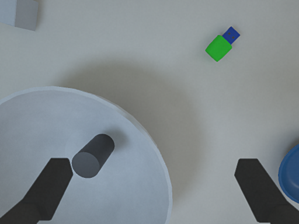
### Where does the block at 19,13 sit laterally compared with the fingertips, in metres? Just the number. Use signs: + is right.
-0.127

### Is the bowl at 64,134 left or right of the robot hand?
left

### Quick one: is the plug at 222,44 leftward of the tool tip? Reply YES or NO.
NO

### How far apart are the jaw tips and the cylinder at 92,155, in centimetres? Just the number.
9.1

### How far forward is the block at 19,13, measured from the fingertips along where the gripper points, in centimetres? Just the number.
12.2

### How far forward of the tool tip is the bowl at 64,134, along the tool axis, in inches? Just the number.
4.2

